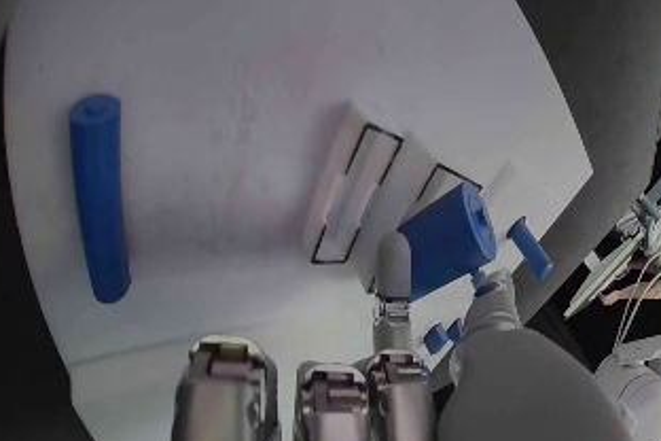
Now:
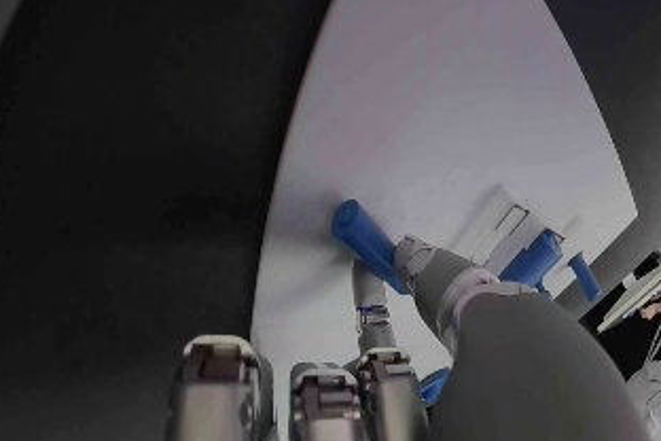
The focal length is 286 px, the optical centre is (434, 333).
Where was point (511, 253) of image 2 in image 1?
[396, 214]
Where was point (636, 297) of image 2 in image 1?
[601, 278]
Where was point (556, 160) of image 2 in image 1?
[447, 64]
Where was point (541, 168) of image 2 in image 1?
[423, 77]
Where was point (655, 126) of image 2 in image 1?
[603, 41]
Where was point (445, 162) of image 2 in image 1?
[228, 74]
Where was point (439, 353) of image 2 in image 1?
hidden
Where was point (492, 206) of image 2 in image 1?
[344, 141]
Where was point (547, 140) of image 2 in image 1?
[420, 27]
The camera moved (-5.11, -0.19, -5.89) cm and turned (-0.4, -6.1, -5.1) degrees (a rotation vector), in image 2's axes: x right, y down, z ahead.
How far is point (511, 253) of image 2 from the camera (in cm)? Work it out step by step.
Match in image 1: (396, 214)
Lens distortion: too large to triangulate
Depth ≈ 18.3 cm
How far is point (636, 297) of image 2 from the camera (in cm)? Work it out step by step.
Match in image 1: (601, 278)
Lens distortion: too large to triangulate
Depth ≈ 141.9 cm
